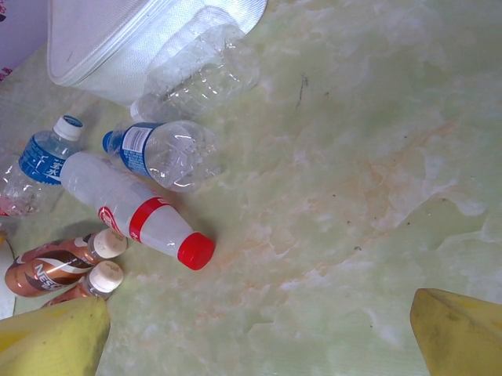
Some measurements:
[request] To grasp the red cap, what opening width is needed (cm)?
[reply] 2.9 centimetres
